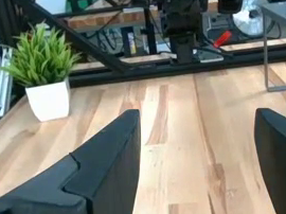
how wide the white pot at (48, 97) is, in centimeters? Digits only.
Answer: 6.8
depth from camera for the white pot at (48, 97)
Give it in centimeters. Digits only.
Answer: 59.4
